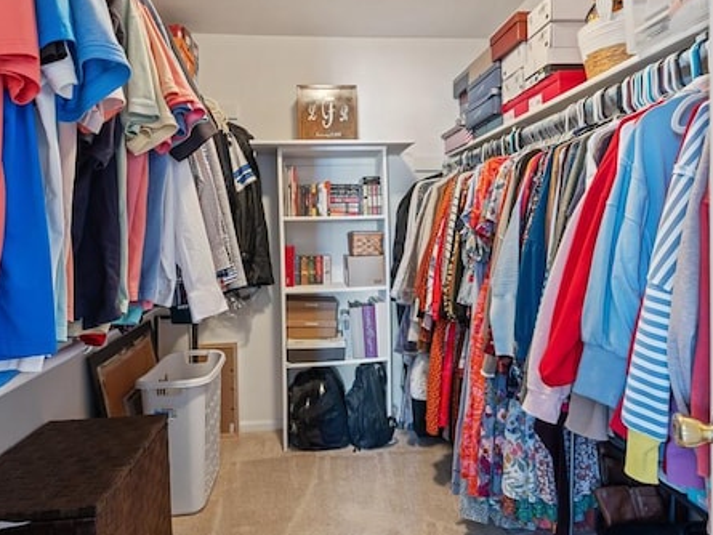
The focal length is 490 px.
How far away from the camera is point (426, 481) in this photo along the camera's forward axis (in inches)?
91.8

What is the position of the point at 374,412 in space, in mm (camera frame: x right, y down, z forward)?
(97, 798, 2723)

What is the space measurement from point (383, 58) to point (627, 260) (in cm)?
237

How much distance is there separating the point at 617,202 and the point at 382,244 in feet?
5.96

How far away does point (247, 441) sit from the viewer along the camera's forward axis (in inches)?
112

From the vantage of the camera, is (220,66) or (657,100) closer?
(657,100)

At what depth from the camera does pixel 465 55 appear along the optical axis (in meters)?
2.98

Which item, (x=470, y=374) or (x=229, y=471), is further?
(x=229, y=471)

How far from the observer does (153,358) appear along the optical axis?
2600 millimetres

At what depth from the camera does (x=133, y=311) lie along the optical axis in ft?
4.06

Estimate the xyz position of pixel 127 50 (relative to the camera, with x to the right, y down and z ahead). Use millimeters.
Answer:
(-472, -447, 978)

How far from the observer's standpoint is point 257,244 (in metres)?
2.58

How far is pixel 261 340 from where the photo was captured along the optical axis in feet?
9.77

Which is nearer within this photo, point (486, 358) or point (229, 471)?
point (486, 358)

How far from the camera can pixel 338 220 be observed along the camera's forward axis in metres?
2.80

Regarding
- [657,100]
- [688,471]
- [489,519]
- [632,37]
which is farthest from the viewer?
[489,519]

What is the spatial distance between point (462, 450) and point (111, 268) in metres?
1.36

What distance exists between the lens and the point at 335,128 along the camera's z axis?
266 centimetres

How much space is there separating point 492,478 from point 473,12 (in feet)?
7.62

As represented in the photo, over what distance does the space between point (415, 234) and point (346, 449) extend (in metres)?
1.23

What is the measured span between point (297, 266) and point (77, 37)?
2147 mm

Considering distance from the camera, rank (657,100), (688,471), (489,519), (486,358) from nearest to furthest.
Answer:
(688,471) → (657,100) → (486,358) → (489,519)

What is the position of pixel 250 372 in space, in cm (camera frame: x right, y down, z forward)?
(-64, 63, 297)
